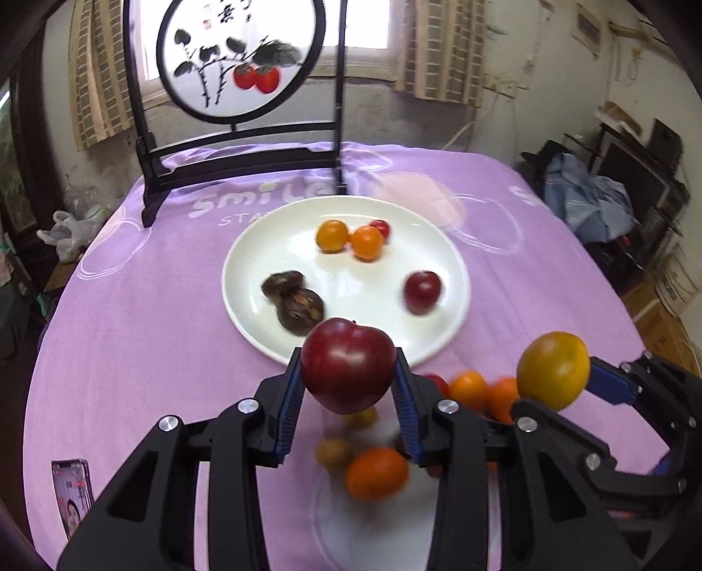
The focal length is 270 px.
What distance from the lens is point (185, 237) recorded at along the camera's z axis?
0.33 meters

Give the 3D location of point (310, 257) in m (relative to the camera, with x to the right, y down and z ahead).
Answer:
(-0.043, -0.037, 0.312)

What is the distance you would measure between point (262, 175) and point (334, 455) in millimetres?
449

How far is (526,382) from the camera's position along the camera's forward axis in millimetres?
93

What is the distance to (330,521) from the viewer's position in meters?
0.14

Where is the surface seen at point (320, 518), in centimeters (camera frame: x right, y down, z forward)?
(-1.9, 17.0, 14.6)

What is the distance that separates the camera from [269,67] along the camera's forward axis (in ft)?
0.88

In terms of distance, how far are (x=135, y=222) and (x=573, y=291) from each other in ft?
2.38

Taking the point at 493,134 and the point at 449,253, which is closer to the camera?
the point at 449,253

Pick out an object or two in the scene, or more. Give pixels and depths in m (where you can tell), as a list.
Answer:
- big dark red plum [348,365]: 0.093 m
- little red tomato [380,227]: 0.319 m
- phone [72,496]
- bench [131,316]: 0.242 m
- white plate [271,246]: 0.315 m

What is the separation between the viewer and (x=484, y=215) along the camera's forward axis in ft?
1.28

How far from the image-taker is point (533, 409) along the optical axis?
0.08m

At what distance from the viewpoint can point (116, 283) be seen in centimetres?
26.9

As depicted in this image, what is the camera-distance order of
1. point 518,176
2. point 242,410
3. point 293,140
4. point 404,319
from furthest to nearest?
point 293,140, point 518,176, point 404,319, point 242,410

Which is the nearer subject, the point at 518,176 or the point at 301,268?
the point at 301,268

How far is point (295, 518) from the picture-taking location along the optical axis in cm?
14.4

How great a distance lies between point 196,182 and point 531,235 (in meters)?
0.59

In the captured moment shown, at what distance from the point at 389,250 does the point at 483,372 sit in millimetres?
180
